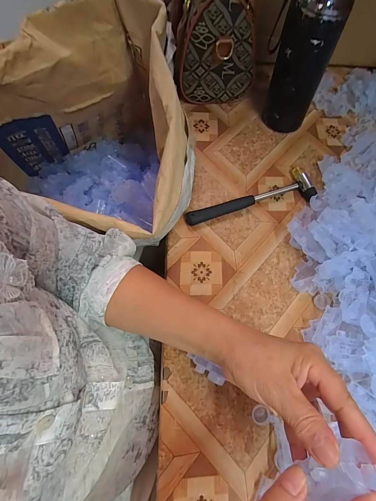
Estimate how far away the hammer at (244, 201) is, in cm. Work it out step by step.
Opposite edges: (188, 225), (308, 176)
Real size across the line of sight ~ 19.9 cm
Size in pixels = sqrt((308 - 188)**2 + (225 - 176)**2) = 130 px
Focal length ~ 270 px
Depth = focal length * real size / size in pixels = 270 * 19.9 / 130 = 41.3 cm
